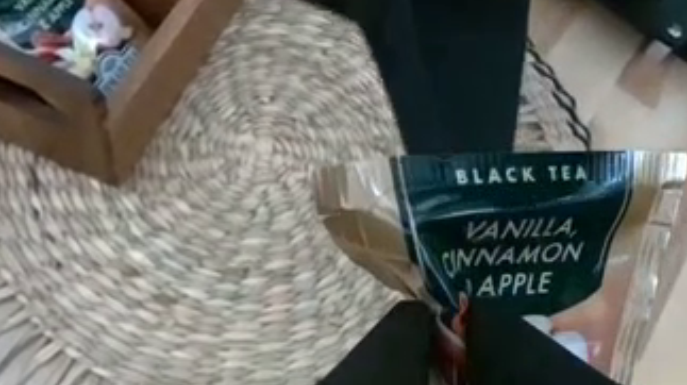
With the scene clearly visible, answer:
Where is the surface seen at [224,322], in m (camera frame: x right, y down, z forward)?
(-0.051, 0.056, 0.300)

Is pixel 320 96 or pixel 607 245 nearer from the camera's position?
pixel 607 245

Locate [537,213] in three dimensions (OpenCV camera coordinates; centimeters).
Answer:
(3.0, 0.3, 10.5)

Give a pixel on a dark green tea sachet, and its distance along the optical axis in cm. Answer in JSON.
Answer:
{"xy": [528, 249], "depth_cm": 10.6}

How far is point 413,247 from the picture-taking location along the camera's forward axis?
10.6cm

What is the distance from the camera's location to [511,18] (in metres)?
0.155

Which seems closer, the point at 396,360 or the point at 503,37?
the point at 396,360

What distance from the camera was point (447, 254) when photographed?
4.19 inches

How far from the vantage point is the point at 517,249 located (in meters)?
0.106

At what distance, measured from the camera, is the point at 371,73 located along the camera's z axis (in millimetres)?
381

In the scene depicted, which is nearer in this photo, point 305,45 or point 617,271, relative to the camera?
point 617,271

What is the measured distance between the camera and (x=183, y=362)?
289 mm

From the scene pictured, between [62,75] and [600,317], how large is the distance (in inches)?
8.93

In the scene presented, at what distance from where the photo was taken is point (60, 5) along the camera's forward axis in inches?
11.93

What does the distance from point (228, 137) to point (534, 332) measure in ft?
0.888

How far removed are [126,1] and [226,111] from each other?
68 millimetres

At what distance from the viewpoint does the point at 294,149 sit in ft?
1.138

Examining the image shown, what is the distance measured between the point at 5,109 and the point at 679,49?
394mm
